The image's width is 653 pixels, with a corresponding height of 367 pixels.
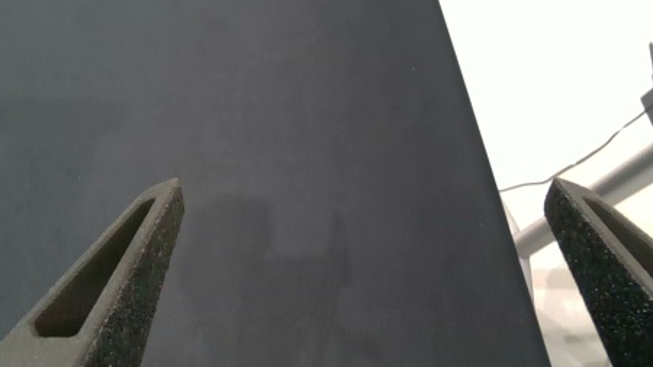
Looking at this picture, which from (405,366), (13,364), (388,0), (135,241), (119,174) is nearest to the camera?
(13,364)

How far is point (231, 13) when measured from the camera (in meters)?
0.49

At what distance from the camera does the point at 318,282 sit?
14.56 inches

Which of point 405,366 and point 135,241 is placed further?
point 405,366

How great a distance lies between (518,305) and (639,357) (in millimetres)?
331

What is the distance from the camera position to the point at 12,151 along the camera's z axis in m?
0.38

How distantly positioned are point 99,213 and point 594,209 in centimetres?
34.9

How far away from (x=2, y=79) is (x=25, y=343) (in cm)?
41.9

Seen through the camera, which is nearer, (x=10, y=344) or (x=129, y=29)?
(x=10, y=344)

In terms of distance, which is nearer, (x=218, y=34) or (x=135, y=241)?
(x=135, y=241)

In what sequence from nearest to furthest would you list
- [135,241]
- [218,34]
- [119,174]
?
1. [135,241]
2. [119,174]
3. [218,34]

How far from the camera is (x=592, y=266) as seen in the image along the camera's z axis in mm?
102

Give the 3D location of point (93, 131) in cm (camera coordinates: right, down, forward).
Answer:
(-19.6, -4.4, 39.7)

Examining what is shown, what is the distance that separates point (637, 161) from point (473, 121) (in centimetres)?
39.2

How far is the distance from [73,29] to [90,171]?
0.15m

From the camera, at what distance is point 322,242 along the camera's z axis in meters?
0.39

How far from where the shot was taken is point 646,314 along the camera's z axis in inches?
3.32

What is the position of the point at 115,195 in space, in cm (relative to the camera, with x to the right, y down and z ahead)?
(-16.9, 1.0, 37.3)

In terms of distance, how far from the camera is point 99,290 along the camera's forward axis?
89 millimetres

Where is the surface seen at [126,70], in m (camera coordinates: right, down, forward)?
(-0.181, -0.102, 0.432)

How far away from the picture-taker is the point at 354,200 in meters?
0.41

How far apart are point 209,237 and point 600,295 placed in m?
0.31

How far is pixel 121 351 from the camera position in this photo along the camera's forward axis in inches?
3.27
